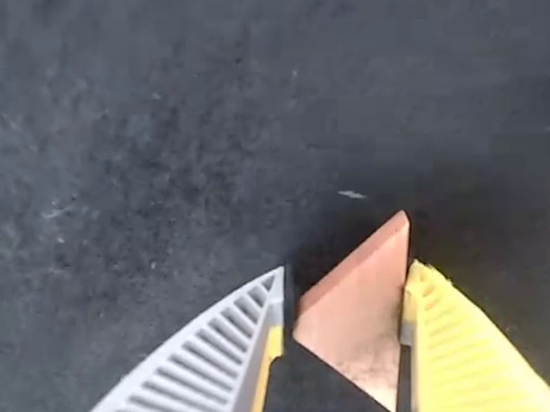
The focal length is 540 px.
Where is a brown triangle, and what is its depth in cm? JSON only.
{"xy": [356, 318], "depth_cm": 11.7}
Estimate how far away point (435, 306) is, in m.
0.109
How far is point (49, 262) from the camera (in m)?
0.123
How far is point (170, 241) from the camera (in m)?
0.121
